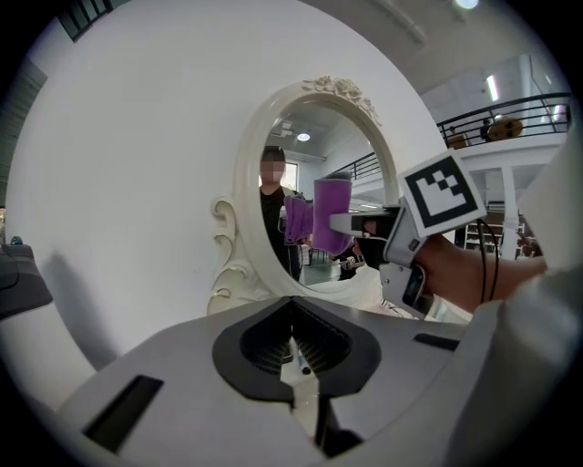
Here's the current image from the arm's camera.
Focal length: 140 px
[request] Camera-to-cloth at pixel (328, 211) range?
[A] 43 cm [B] 22 cm [C] 86 cm
[reply] B
[request] How far from the camera would you say point (234, 216) is?
[A] 15 cm [B] 24 cm
[reply] B
[request] is point (183, 190) nearer to camera compared to point (402, 150)
[A] No [B] Yes
[reply] B
[request] What distance is point (196, 310) from the camera at?
[A] 36 cm [B] 9 cm [C] 14 cm [D] 22 cm
[reply] D
[request] Which is nearest the camera out of point (415, 250) and point (215, 155)?
[A] point (415, 250) [B] point (215, 155)
[reply] A
